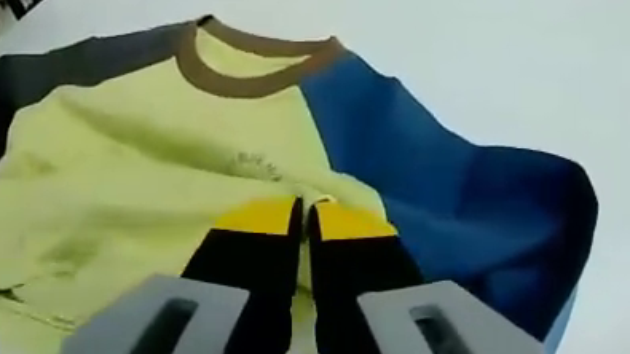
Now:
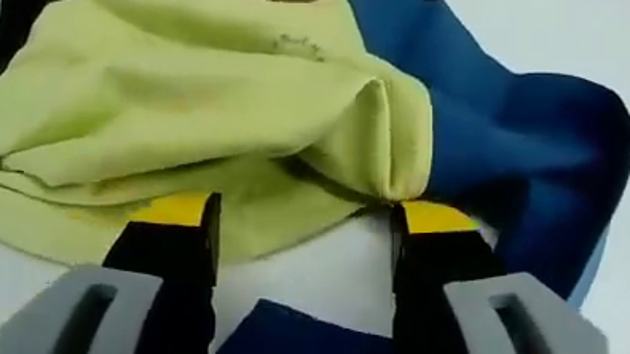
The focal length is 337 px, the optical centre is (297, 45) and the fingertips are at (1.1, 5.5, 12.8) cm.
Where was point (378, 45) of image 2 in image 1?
[335, 144]
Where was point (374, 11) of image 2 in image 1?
[328, 103]
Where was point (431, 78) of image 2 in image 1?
[385, 182]
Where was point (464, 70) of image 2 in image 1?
[421, 163]
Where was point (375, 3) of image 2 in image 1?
[330, 93]
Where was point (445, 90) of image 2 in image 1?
[400, 193]
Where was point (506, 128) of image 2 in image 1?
[465, 222]
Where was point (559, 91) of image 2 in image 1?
[514, 171]
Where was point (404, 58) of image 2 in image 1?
[360, 158]
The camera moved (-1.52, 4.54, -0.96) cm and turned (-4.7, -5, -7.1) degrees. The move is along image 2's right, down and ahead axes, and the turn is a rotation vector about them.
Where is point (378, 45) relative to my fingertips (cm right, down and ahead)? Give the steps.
In image 1: (335, 144)
Lens distortion: small
With the camera's turn undone = (335, 144) rotated by (4.7, 5, 7.1) degrees = (353, 121)
Parallax in y = 121 - 45 = 76 px
Pixels from centre = 121 - 45 = 76 px
Depth = (focal length * move down - pixels from centre * move ahead) / parallax = (337 * 4.54 - 76 * (-0.96)) / 76 = (1529.98 - (-72.96)) / 76 = 1602.94 / 76 = 21.1 cm
Right of the camera = (x - centre x) * depth / focal length = (378 - 297) * 21.1 / 337 = 5.1 cm
Down from the camera = (y - centre y) * depth / focal length = (45 - 45) * 21.1 / 337 = 0.0 cm
From the fingertips = (right, down, depth) - fingertips = (5.1, 0.0, 21.1) - (1.1, 5.5, 12.8) = (4.0, -5.5, 8.3) cm
Between the fingers? no
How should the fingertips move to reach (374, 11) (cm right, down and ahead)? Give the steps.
In image 1: (328, 103)
Lens distortion: small
With the camera's turn undone = (328, 103) rotated by (4.7, 5, 7.1) degrees = (352, 81)
Parallax in y = 81 - 11 = 70 px
Pixels from centre = 81 - 45 = 36 px
Depth = (focal length * move down - pixels from centre * move ahead) / parallax = (337 * 4.54 - 36 * (-0.96)) / 70 = (1529.98 - (-34.56)) / 70 = 1564.54 / 70 = 22.4 cm
Right of the camera = (x - centre x) * depth / focal length = (374 - 297) * 22.4 / 337 = 5.1 cm
Down from the camera = (y - centre y) * depth / focal length = (11 - 45) * 22.4 / 337 = -2.3 cm
From the fingertips = (right, down, depth) - fingertips = (5.1, -2.3, 22.4) - (1.1, 5.5, 12.8) = (4.0, -7.8, 9.6) cm
Between the fingers? no
